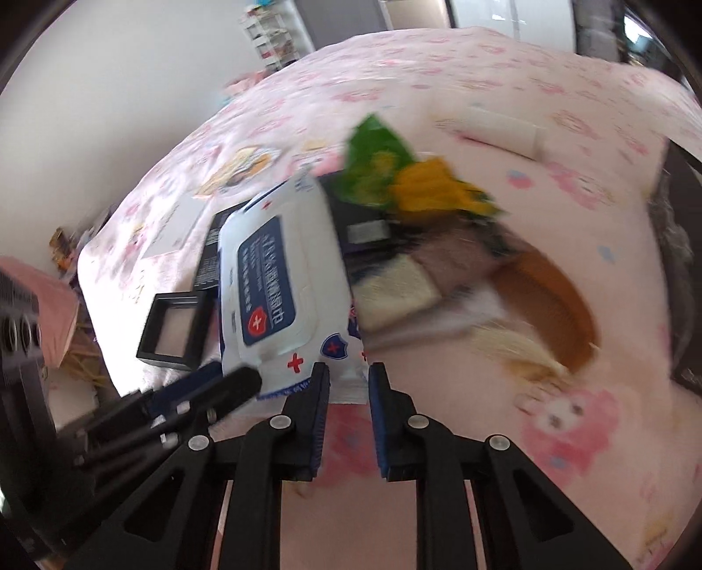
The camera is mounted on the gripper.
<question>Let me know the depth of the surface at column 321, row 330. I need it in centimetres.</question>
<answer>12.5 centimetres</answer>
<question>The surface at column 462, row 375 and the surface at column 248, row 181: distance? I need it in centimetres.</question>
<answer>31.0 centimetres</answer>
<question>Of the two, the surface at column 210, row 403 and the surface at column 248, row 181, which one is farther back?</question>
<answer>the surface at column 248, row 181</answer>
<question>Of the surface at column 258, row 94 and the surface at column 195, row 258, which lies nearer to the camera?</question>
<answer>the surface at column 195, row 258</answer>
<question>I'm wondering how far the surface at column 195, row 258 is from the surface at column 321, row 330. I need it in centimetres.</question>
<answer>20.5 centimetres</answer>
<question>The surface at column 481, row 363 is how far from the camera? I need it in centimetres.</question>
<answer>14.7 centimetres</answer>
